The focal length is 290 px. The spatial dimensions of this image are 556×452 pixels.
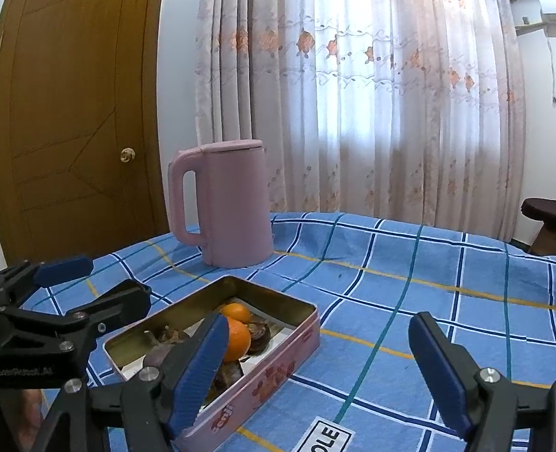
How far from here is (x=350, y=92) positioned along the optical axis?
119.8 centimetres

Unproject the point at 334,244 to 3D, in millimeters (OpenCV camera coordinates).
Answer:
(100, 33, 503)

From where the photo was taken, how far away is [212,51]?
903 mm

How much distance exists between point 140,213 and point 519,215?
2666 millimetres

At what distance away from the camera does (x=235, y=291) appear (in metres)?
0.39

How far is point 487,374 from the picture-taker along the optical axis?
6.1cm

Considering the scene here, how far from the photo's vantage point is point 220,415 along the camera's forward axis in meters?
0.19

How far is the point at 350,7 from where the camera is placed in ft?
3.48

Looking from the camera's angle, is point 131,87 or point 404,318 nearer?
point 404,318

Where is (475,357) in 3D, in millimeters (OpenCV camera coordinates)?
(208, 142, 233)

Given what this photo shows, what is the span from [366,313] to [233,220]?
26.7 cm

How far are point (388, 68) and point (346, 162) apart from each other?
0.53m

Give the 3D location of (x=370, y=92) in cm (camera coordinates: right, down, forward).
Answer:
(40.7, -62.2, 117.9)

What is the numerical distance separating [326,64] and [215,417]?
1264mm

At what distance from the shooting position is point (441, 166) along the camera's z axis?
1439 millimetres

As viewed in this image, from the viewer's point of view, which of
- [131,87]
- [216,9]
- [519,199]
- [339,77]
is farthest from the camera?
[519,199]

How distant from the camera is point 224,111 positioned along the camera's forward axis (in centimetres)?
99.2

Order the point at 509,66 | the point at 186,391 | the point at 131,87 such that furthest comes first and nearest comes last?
1. the point at 509,66
2. the point at 131,87
3. the point at 186,391

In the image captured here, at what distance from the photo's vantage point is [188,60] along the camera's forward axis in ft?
3.02

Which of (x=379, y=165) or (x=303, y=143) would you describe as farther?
(x=379, y=165)

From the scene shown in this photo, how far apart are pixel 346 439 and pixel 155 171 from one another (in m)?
1.12

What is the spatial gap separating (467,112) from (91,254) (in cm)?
214.3

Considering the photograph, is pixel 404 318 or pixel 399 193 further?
pixel 399 193
